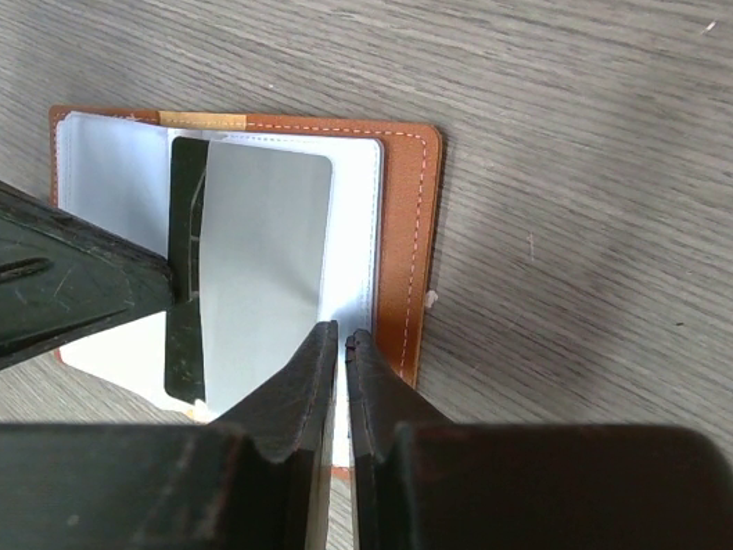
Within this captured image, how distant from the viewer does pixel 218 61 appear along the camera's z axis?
0.544ft

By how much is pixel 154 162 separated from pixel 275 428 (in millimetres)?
123

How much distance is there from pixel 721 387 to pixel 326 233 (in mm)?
98

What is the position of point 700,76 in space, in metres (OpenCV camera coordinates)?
(0.067, -0.040, 0.110)

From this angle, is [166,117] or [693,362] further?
[166,117]

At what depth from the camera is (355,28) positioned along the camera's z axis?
0.470 ft

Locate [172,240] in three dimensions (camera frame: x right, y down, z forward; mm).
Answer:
(-62, -11, 171)

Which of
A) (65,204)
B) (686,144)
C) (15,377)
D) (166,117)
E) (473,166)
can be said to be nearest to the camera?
(686,144)

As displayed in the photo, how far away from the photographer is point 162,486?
3.2 centimetres

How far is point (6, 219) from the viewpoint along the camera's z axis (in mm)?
136

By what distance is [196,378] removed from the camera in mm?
176

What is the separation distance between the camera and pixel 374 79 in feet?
0.467

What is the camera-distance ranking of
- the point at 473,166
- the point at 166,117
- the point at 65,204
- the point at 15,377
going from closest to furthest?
the point at 473,166
the point at 166,117
the point at 65,204
the point at 15,377

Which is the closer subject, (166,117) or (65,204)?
(166,117)

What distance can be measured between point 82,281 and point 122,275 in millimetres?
11

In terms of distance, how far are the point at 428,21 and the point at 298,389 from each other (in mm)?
95

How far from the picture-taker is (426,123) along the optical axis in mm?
137

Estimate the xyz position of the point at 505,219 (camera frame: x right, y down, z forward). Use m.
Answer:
(0.033, -0.013, 0.132)

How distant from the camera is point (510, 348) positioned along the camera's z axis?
135mm

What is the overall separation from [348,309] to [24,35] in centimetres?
17.9

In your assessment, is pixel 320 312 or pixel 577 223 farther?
pixel 320 312

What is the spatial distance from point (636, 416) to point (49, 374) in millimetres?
229

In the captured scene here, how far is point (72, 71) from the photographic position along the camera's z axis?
198mm
